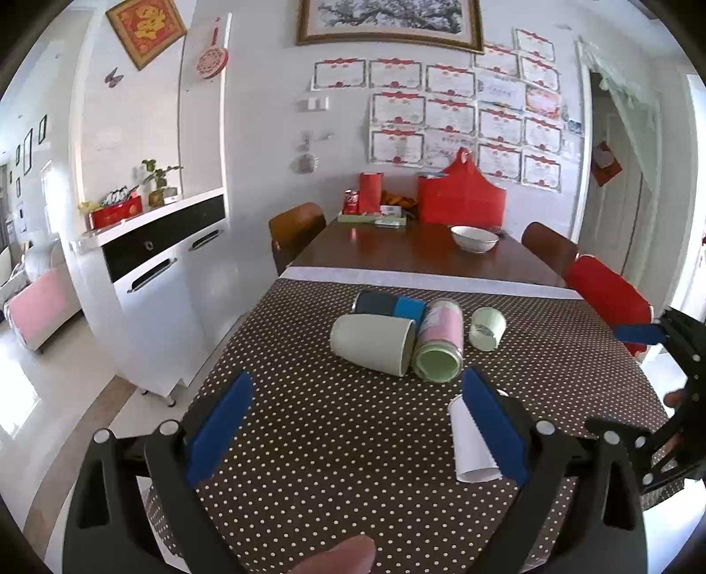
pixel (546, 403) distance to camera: 0.31 m.
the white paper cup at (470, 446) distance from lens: 0.23 m.
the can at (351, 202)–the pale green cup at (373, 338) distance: 0.99 m.
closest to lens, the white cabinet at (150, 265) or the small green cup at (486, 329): The small green cup.
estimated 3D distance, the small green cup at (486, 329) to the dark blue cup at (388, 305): 0.17 m.
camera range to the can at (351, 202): 1.22 m.
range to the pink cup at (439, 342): 0.34 m.
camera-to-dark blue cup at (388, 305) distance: 0.43 m.
